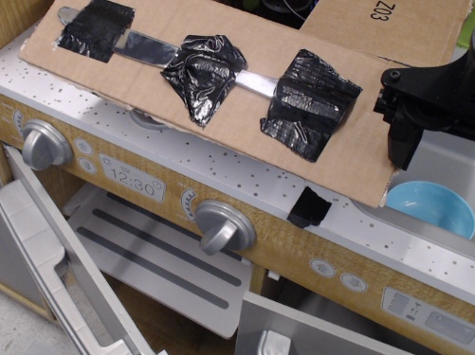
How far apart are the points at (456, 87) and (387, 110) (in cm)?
3.8
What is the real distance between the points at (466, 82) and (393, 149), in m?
0.068
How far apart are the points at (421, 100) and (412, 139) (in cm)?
2.8
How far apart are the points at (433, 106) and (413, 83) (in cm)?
1.6
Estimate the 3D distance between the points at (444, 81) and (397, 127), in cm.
3.4
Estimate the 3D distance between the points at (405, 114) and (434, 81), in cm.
2.2
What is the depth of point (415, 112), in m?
0.312
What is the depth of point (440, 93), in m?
0.300
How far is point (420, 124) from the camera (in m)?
0.312
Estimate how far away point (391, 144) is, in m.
0.333
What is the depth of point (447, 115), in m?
0.314
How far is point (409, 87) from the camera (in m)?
0.304
